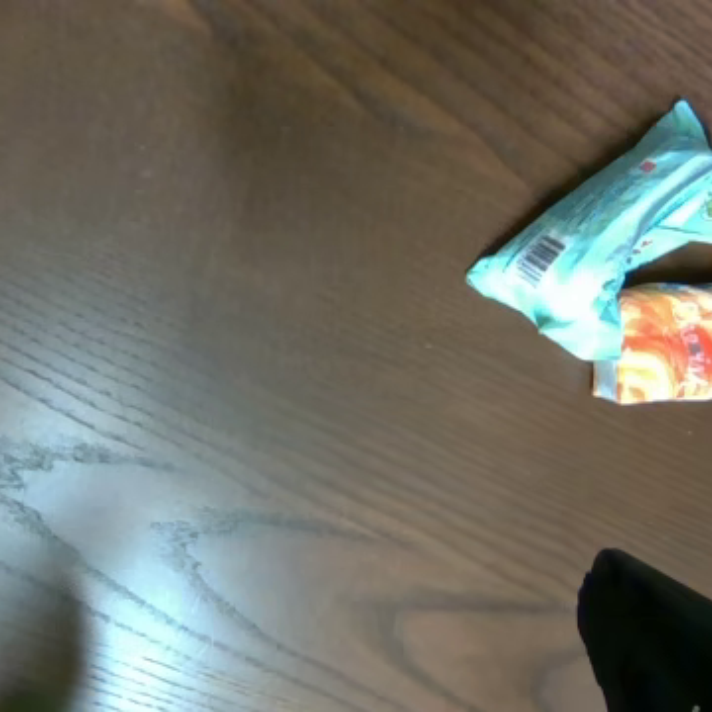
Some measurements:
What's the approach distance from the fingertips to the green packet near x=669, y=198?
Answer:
Roughly 19.3 cm
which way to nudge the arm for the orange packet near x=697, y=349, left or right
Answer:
Right
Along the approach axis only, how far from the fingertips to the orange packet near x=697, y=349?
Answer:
Roughly 19.2 cm
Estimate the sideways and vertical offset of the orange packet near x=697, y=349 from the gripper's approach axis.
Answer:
18.9 cm to the right, 5.2 cm down
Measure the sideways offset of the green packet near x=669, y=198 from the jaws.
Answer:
15.9 cm to the right
